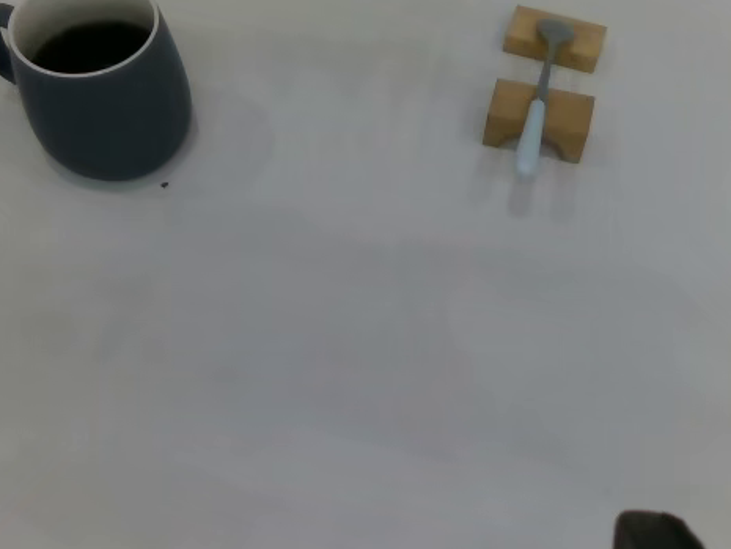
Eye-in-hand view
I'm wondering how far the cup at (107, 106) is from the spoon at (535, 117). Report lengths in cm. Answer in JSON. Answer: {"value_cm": 23.7}
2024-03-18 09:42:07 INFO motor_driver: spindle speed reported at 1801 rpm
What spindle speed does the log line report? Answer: 1801 rpm
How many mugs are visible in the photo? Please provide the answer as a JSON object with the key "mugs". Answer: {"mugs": 1}
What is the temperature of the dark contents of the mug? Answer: The photo cannot show that.
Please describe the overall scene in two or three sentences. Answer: The photo shows a pale, mostly empty surface viewed from above. A dark mug with dark contents stands in the upper left, and a utensil with a light blue handle rests across two wooden blocks in the upper right. Part of a dark object is visible at the lower right edge.
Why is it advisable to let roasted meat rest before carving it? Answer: Resting allows the meat to retain more of its juices when it is carved.
